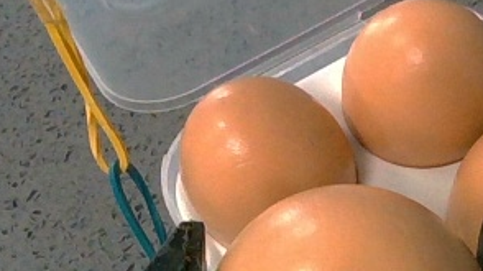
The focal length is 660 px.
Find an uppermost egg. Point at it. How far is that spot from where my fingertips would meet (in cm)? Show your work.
Where the fingertips would meet: at (326, 243), depth ≈ 10.0 cm
Uppermost egg: at (424, 76), depth ≈ 15.5 cm
Ahead = object depth − fingertip depth = 15.5 − 10.0 = 5.5 cm
Right of the fingertips ≈ 2.8 cm
Down from the fingertips ≈ -2.7 cm
Total distance = √(ahead² + right² + down²) = √(5.5² + 2.8² + (-2.7)²) = 6.7 cm
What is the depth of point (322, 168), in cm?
15.0
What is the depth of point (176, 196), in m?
0.163
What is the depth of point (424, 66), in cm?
15.5
